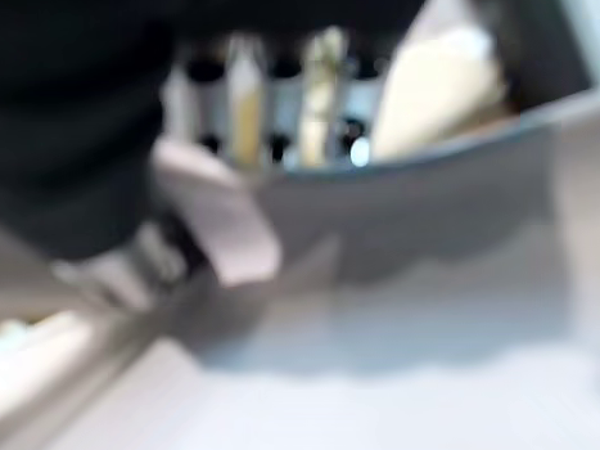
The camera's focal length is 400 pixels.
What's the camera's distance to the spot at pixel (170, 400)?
about 9.2 centimetres
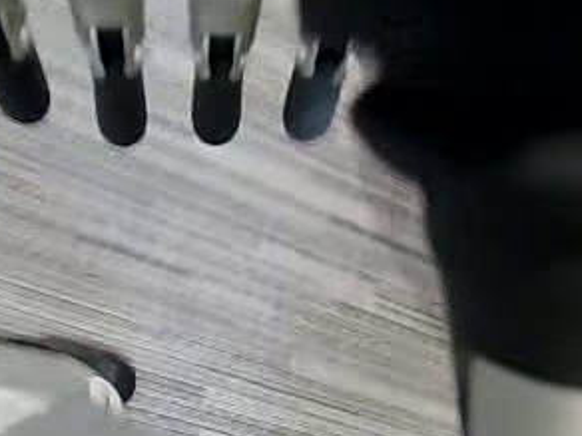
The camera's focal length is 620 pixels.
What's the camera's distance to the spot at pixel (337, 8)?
about 6.6 centimetres
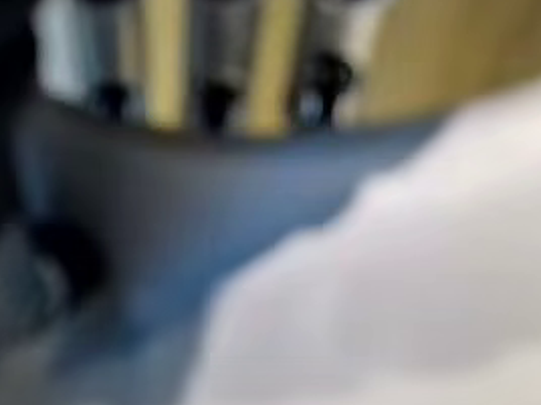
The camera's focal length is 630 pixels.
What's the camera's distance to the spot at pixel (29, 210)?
about 9.0 centimetres
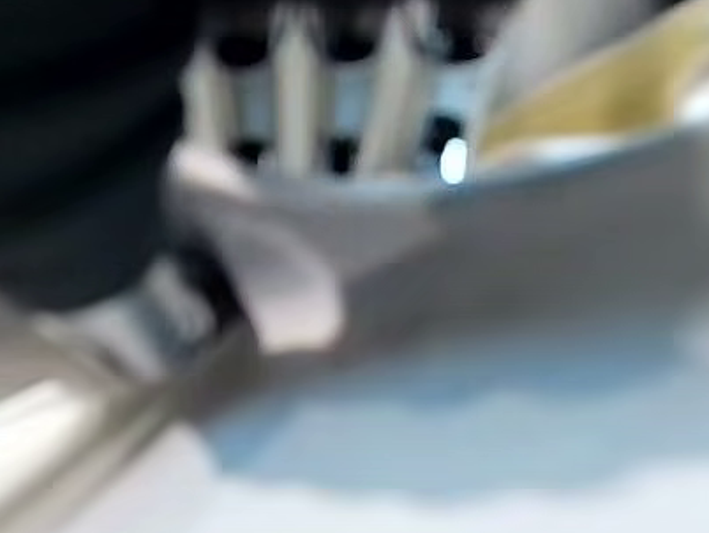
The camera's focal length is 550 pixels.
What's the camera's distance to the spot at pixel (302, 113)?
about 11.1 centimetres
